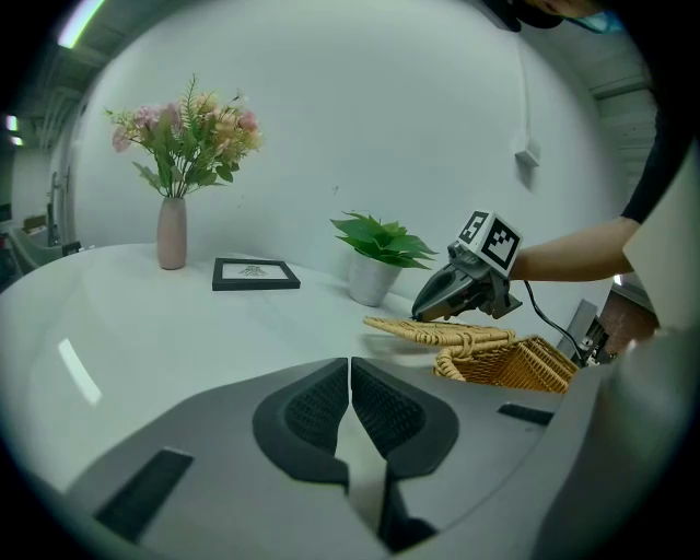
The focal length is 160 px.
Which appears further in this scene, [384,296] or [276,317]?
[384,296]

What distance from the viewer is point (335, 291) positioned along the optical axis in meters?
0.371

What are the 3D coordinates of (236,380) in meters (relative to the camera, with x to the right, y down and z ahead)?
(-0.107, 0.096, 0.124)

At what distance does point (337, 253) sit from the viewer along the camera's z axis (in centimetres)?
43.5

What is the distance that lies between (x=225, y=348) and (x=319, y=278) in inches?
11.01

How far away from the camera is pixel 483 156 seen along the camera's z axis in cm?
34.1

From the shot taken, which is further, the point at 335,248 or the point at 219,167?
the point at 335,248

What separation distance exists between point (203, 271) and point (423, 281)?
1.760ft

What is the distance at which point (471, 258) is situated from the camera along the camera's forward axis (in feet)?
0.710

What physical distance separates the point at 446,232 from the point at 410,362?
0.366 meters

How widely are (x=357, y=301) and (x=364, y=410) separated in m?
0.266

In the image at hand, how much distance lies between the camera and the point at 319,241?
0.425 m

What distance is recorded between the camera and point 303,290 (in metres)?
0.330

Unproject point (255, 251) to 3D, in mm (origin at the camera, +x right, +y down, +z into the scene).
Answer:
(-268, -77, 427)

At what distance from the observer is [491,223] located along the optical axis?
0.173 meters

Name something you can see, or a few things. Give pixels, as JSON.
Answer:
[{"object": "lid", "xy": [438, 333]}, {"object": "pink flower vase", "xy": [171, 230]}, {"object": "box", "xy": [514, 362]}]

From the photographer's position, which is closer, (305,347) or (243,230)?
(305,347)

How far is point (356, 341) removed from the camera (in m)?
0.234
